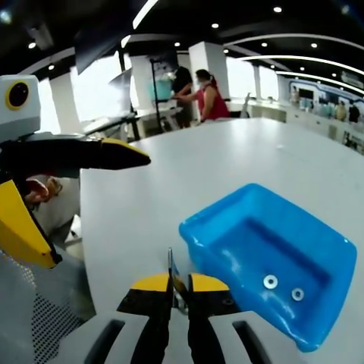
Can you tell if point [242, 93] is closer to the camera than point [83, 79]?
No
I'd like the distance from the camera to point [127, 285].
14.4 cm
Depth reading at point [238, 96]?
428.6 cm
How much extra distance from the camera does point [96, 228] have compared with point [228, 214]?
4.5 cm
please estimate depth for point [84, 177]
41.5 cm
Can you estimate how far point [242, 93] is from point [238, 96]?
25.4 cm
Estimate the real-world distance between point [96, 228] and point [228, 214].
20.2 cm
